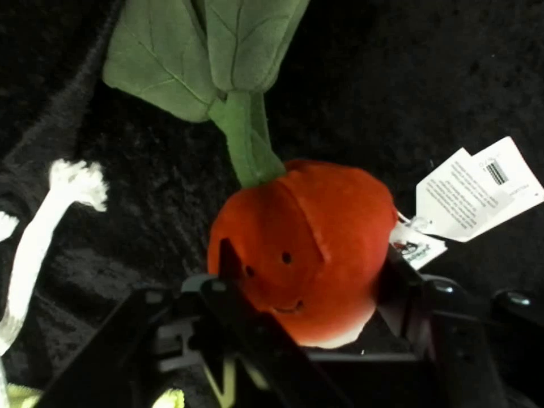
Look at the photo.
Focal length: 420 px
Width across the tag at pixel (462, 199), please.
Roughly 3.9 centimeters

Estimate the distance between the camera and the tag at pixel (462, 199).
Roughly 19.3 centimeters

